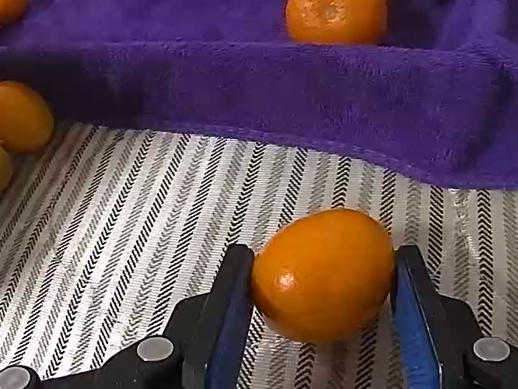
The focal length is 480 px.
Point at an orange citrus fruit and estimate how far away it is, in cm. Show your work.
Pixel: (323, 275)
Edges: (252, 276), (393, 276)
Size in pixels = 393 − 252 = 141 px
True size ≈ 3.2 cm
Distance from the camera = focal length × true size / size in pixels = 480 × 3.2 / 141 = 10.9 cm
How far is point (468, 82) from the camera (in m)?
0.136
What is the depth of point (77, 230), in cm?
15.6
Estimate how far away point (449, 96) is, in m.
0.139
